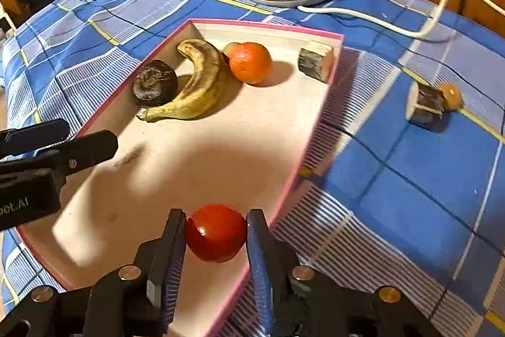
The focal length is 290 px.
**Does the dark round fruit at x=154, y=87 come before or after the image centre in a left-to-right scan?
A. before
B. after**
A.

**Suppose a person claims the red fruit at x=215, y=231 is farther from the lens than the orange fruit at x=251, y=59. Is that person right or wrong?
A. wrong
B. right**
A.

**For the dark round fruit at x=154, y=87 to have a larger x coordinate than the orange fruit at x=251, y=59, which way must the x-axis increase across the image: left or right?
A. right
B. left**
B.

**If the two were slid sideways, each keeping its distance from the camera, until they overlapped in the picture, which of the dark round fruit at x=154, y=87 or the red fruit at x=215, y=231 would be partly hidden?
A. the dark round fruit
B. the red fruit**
A.

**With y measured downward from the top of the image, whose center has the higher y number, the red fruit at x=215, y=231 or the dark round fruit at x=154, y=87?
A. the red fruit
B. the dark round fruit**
A.

